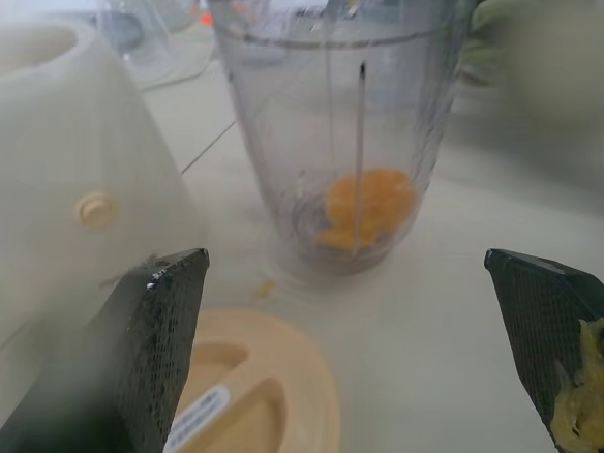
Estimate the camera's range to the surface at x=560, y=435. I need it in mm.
67 millimeters.
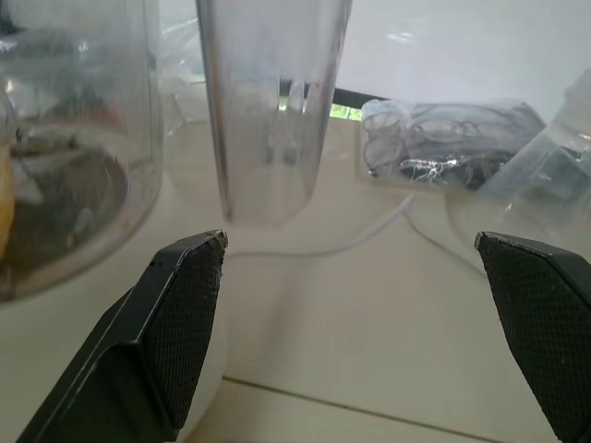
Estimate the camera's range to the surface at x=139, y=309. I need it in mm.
62 millimeters.
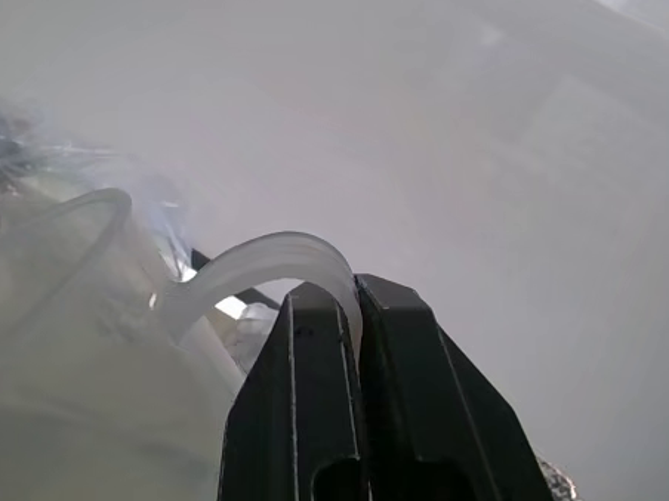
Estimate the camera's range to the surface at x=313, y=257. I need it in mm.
92 millimeters.
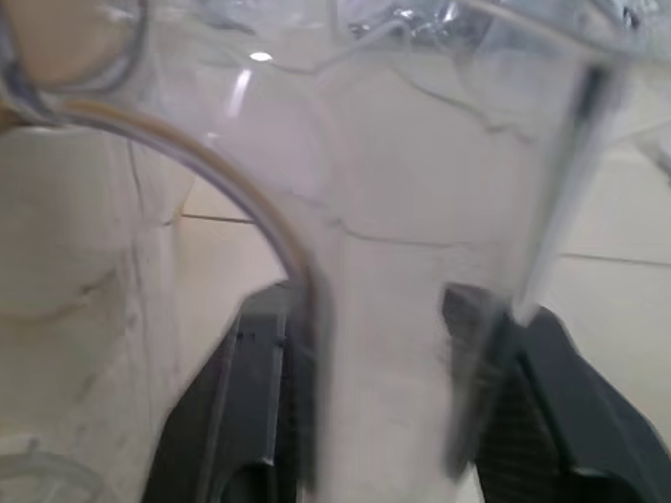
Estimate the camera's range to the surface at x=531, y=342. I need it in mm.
75 millimeters.
